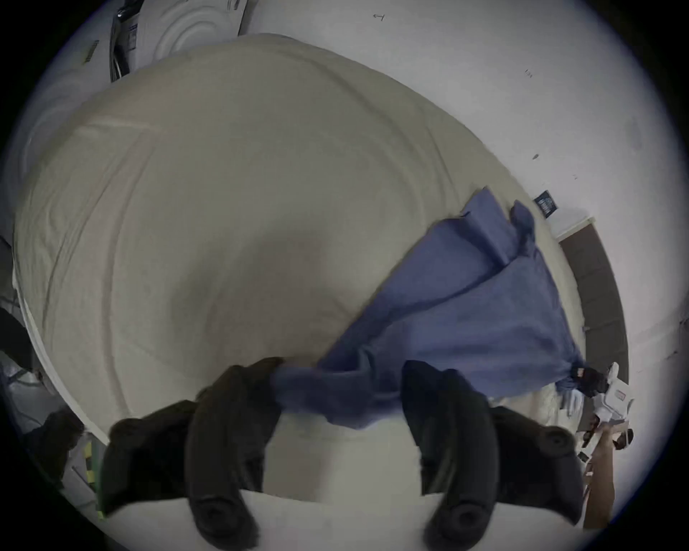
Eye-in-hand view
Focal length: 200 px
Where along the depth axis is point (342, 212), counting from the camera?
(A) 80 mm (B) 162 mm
(B) 162 mm
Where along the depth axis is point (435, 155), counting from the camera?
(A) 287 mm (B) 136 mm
(A) 287 mm
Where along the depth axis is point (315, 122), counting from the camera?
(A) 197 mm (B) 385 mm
(A) 197 mm
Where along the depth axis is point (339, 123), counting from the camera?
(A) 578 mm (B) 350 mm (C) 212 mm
(C) 212 mm
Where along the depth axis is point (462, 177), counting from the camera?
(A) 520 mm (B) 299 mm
(B) 299 mm
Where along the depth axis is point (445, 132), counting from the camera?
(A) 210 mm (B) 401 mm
(B) 401 mm
